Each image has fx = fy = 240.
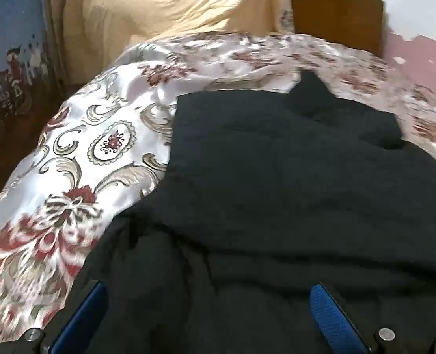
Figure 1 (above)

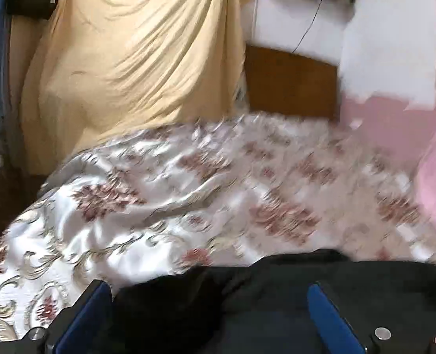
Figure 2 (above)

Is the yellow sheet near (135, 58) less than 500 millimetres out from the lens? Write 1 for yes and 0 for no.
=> 0
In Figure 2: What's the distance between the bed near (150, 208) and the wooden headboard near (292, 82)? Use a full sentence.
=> The distance from the bed near (150, 208) to the wooden headboard near (292, 82) is 1443 millimetres.
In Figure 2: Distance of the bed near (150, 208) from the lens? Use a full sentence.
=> Measured from the camera, the bed near (150, 208) is 435 millimetres away.
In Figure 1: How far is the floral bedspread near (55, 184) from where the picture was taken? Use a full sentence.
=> The z-distance from the camera to the floral bedspread near (55, 184) is 225 millimetres.
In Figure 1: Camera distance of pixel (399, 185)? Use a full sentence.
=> Pixel (399, 185) lies at roughly 187 millimetres from the camera.
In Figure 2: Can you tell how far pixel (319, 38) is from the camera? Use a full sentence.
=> From the lens, pixel (319, 38) is about 1459 millimetres away.
